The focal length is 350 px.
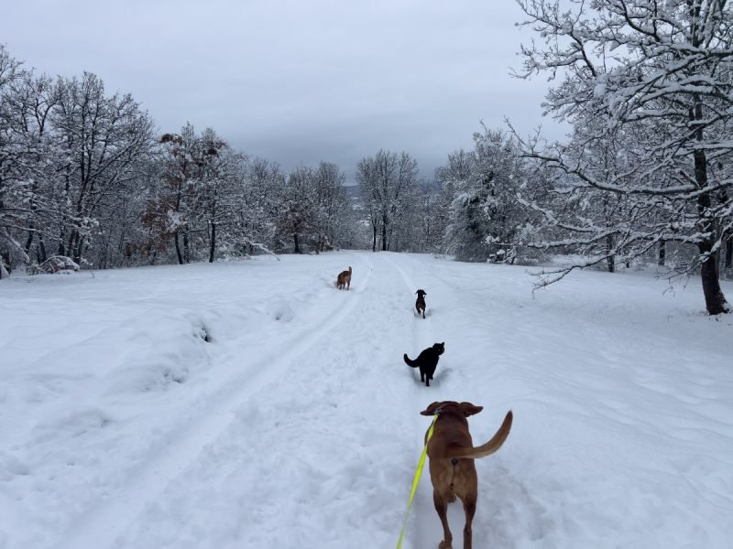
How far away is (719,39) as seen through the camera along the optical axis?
22.3ft

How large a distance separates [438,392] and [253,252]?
4180 cm

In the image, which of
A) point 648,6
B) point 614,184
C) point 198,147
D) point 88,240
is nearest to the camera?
point 648,6

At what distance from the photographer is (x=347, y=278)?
14.7m

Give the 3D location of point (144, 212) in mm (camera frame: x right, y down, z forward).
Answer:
(-14835, -4129, 23125)

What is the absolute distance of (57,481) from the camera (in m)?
3.27

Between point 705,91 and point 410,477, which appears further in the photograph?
point 705,91

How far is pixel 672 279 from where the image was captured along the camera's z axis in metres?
20.1

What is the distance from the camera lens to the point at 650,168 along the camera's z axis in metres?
7.67

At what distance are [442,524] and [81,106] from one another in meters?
27.2

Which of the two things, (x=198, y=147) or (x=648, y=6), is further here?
(x=198, y=147)

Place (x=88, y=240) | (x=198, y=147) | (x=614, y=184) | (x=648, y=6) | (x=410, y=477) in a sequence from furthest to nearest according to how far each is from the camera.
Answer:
1. (x=198, y=147)
2. (x=88, y=240)
3. (x=614, y=184)
4. (x=648, y=6)
5. (x=410, y=477)

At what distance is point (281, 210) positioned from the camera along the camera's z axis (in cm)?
4288

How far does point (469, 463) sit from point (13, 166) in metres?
18.0

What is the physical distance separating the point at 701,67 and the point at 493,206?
849 inches

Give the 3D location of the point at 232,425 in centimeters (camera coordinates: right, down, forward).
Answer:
(-170, 193, 440)

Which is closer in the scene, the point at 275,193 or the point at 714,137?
the point at 714,137

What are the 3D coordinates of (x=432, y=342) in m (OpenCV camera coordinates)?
(1.56, 1.63, 8.26)

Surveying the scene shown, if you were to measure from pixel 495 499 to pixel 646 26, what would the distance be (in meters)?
9.31

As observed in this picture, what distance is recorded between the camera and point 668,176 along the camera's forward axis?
9.05m

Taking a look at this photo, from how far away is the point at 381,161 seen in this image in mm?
53219

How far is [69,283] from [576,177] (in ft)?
60.2

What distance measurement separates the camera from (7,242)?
1302cm
